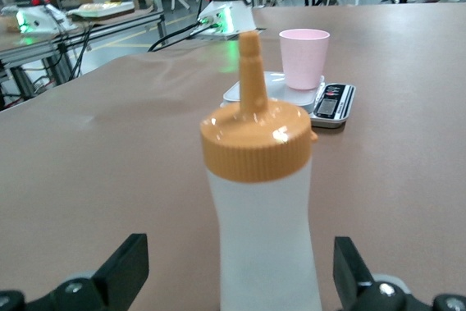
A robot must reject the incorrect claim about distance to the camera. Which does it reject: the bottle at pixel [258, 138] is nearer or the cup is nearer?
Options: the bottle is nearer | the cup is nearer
the cup is nearer
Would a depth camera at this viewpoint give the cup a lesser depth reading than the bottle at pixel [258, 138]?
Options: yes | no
no
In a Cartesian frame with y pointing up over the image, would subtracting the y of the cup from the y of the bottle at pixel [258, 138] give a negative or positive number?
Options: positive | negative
negative
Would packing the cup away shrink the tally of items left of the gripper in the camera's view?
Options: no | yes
no
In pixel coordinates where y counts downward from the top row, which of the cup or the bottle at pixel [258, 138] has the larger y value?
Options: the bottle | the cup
the bottle
